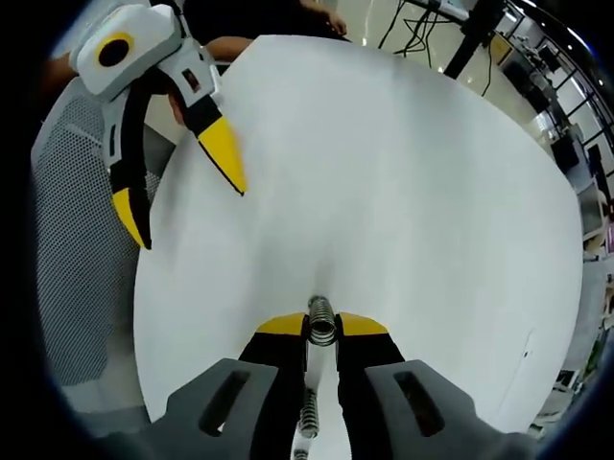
distant one of the small steel coil spring at (x=321, y=317), the surface at (x=157, y=328) ... the surface at (x=157, y=328)
Euclidean distance the small steel coil spring at (x=321, y=317) to the surface at (x=402, y=74) ... 34 cm
closer one (the surface at (x=402, y=74), the surface at (x=200, y=312)) ... the surface at (x=200, y=312)
sensor-to-surface at (x=322, y=191) distance ... 18 cm
distance camera to the surface at (x=156, y=331) ... 14 cm
